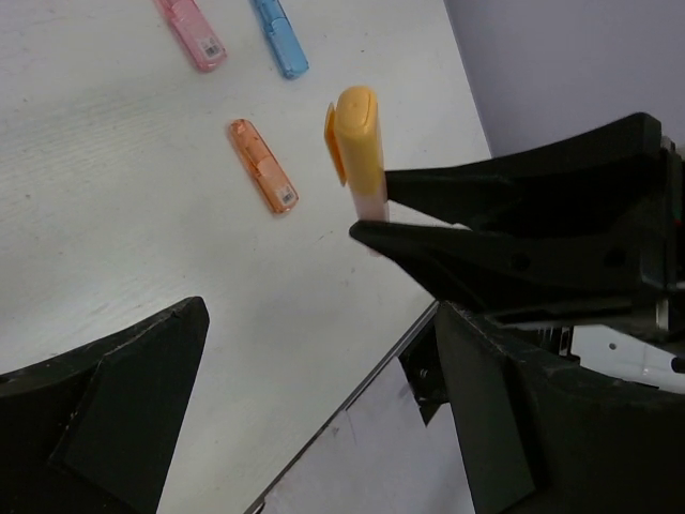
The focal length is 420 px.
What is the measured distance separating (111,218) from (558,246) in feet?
0.890

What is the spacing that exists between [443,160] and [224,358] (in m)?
0.375

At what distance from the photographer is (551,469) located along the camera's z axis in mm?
70

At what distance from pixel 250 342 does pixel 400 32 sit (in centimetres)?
39.2

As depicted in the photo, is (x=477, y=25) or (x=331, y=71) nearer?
(x=331, y=71)

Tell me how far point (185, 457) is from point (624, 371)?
40.2 cm

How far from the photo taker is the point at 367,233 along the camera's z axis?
200 mm

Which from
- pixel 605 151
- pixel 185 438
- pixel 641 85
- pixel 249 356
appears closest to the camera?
pixel 605 151

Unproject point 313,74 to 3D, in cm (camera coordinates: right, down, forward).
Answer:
(-2.1, -18.0, 40.3)

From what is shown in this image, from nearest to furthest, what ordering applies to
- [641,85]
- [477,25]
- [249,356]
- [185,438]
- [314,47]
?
[185,438], [249,356], [314,47], [641,85], [477,25]

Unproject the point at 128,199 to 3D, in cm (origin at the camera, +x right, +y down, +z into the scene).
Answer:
(-14.5, -4.3, 29.4)

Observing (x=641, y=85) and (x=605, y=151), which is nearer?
(x=605, y=151)

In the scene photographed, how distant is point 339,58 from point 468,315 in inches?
14.94

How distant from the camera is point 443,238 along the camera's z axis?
0.186 m

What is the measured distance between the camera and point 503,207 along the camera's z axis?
0.662 ft

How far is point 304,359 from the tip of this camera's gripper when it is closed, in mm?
259

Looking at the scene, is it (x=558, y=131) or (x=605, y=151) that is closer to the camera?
(x=605, y=151)

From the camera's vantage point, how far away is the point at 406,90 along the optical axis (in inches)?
19.53

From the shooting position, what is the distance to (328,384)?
1.360 ft

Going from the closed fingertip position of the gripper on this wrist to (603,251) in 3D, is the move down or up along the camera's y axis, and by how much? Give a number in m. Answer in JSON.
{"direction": "up", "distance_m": 0.020}

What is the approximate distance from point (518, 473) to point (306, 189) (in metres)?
0.340

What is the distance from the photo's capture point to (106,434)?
0.288ft

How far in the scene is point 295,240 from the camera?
1.279 ft

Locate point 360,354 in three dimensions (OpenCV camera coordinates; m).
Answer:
(0.027, 0.099, 0.445)

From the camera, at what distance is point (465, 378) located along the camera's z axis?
117 millimetres

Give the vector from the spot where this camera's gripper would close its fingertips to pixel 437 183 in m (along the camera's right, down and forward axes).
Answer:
(0.054, -0.053, 0.050)

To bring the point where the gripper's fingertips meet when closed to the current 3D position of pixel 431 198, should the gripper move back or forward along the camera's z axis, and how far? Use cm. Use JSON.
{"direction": "forward", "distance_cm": 6.3}
